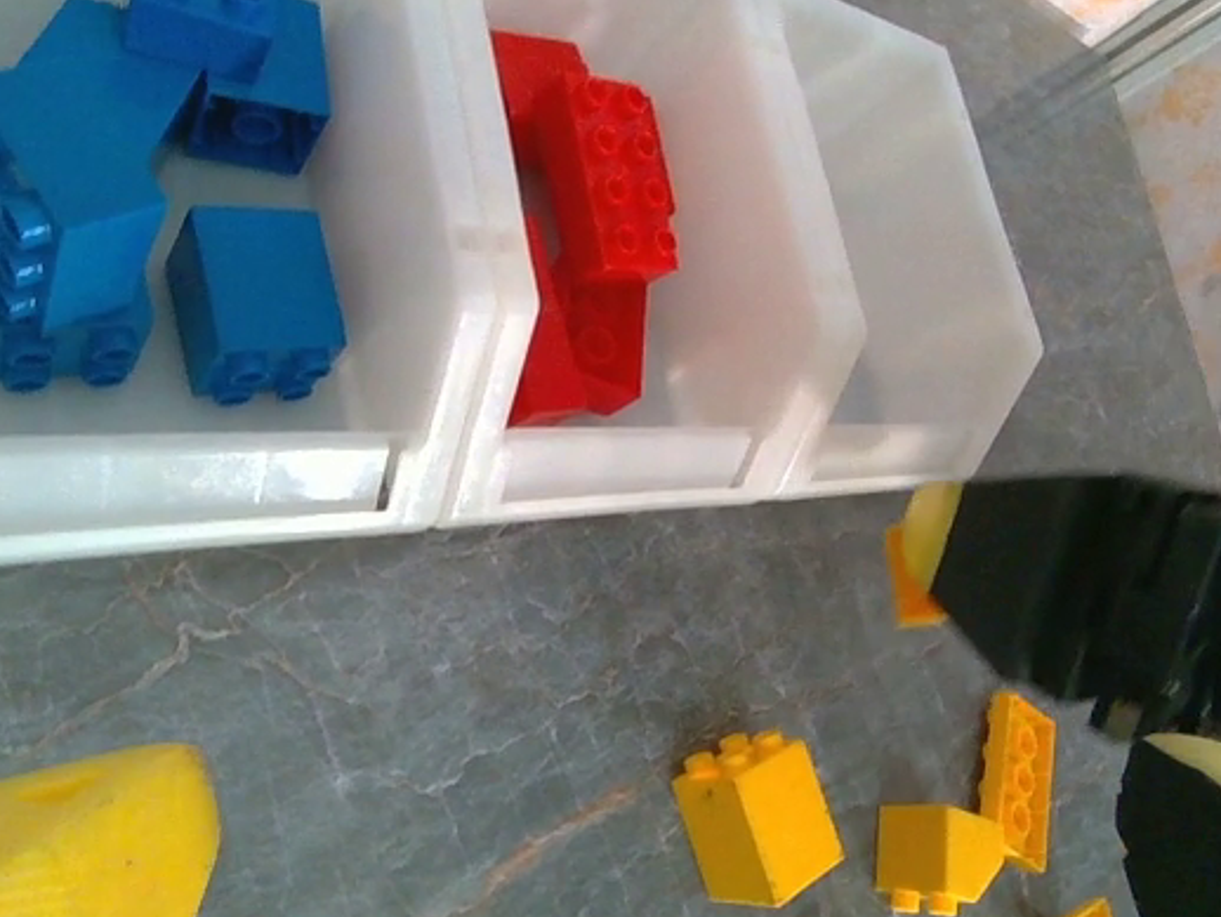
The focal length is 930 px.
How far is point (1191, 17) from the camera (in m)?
0.728
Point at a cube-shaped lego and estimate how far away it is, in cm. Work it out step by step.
Pixel: (248, 267)
Opposite edges: (236, 209), (274, 391)
Apparent size = √((274 - 236)² + (391 - 209)²) = 186 px
Real size ≈ 4.7 cm
Depth = focal length × real size / apparent size = 930 × 4.7 / 186 = 23.5 cm
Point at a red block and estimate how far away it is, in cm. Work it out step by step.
Pixel: (599, 135)
Opposite edges: (586, 79), (628, 280)
Apparent size = √((628 - 586)² + (280 - 79)²) = 205 px
Real size ≈ 6.5 cm
Depth = focal length × real size / apparent size = 930 × 6.5 / 205 = 29.5 cm
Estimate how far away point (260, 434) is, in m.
0.204
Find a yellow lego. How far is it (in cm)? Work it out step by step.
Pixel: (757, 819)
Opposite edges: (728, 736), (785, 901)
Apparent size = √((785 - 728)² + (901 - 736)²) = 175 px
Real size ≈ 5.2 cm
Depth = focal length × real size / apparent size = 930 × 5.2 / 175 = 27.6 cm
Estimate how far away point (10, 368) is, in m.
0.203
